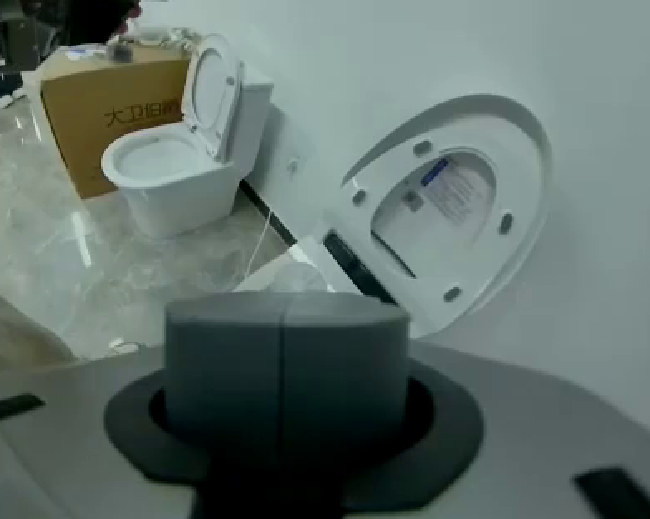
Prompt: Depth estimate for point (486, 226), please. Tell me briefly.
Response: Around 0.448 metres.

Prompt: What distance is point (267, 171) from the camera at? Tell me briefly.
Response: Looks like 1.028 metres.

Prompt: What's the z-distance of point (242, 88) from the camera? Tell me briefly.
Response: The depth is 0.591 metres.

Prompt: If I'm looking through this camera, how far away is point (156, 35)? Tell me briefly.
Response: The depth is 0.683 metres.

Prompt: point (466, 45) vs point (501, 307), which is further away
Tell me briefly.
Response: The more distant is point (501, 307).

Prompt: From the camera, how far is point (322, 168)? Tell me briefly.
Response: The camera is 0.818 metres from point (322, 168).

